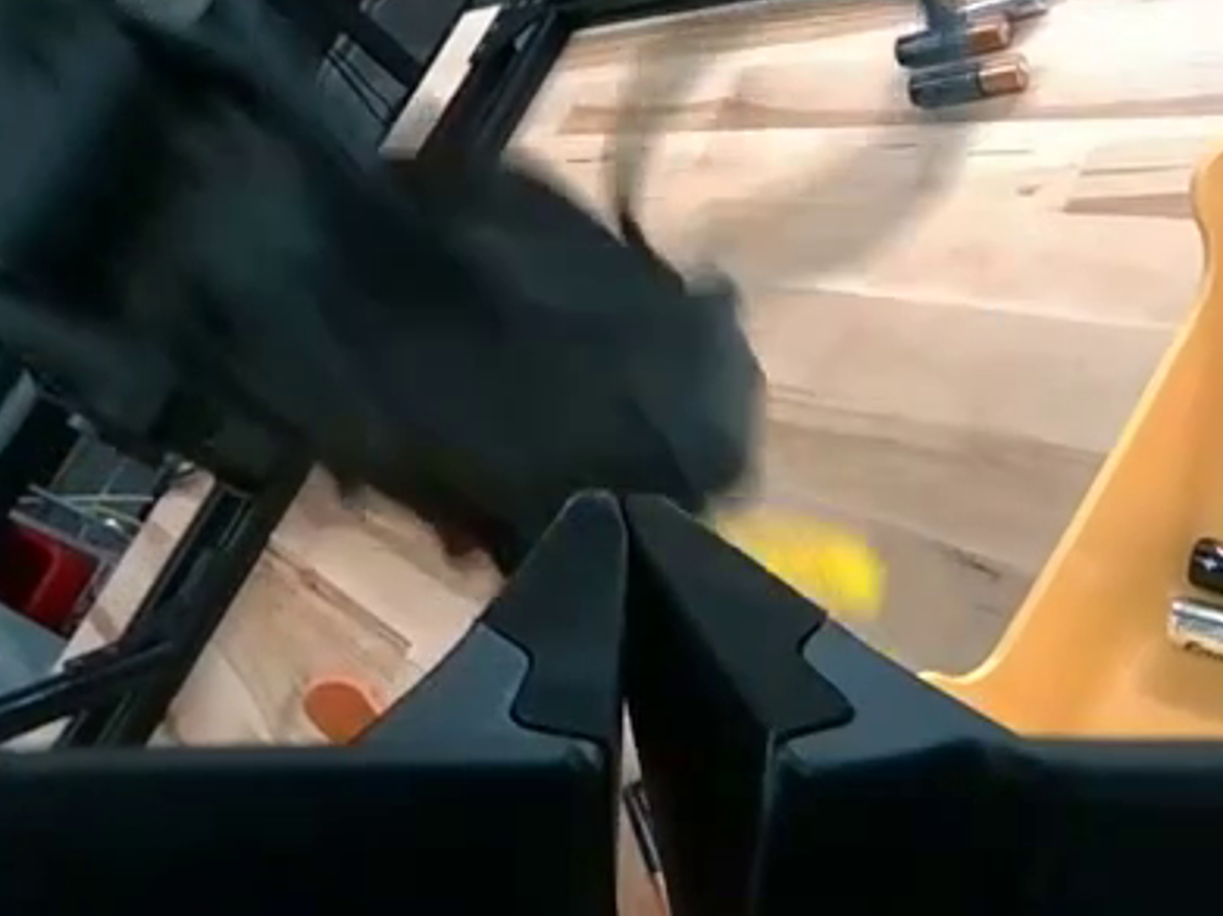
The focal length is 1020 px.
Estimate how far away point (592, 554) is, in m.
0.086
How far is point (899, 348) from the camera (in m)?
0.397
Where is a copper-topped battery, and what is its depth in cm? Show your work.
Position in the image: (958, 82)
Opposite edges: (908, 93), (1027, 69)
Apparent size = √((1027 - 908)² + (93 - 69)²) = 121 px
True size ≈ 5.0 cm
Distance = focal length · true size / apparent size = 1020 · 5.0 / 121 = 42.1 cm
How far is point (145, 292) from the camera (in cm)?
21.8
